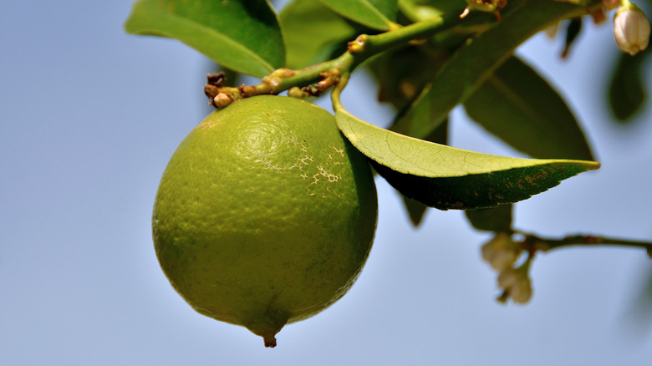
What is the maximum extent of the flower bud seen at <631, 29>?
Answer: 1.3 cm
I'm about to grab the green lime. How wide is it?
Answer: 5.1 cm
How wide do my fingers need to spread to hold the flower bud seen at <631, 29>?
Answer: 0.9 cm
